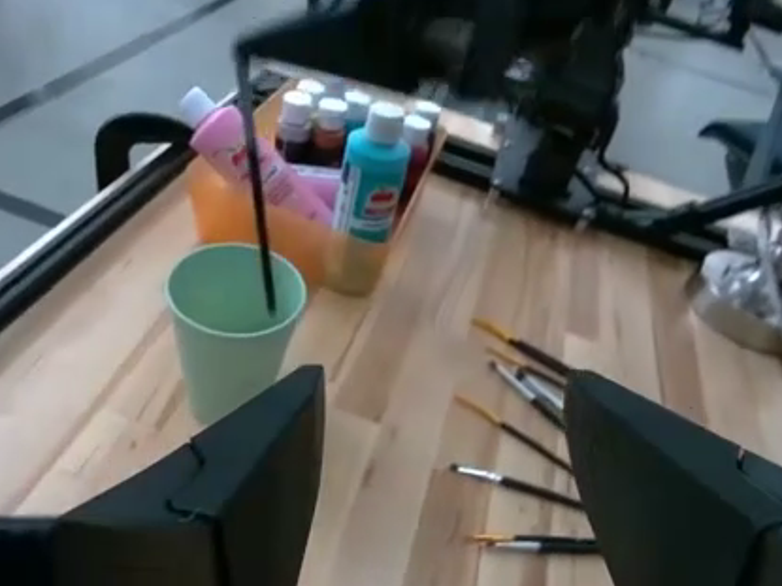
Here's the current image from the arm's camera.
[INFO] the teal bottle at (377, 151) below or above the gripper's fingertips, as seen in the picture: Above
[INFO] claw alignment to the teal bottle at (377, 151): Left 2cm, then up 0cm
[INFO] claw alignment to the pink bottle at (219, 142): Left 15cm, then up 1cm
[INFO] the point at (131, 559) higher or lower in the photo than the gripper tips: Lower
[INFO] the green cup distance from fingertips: 27cm
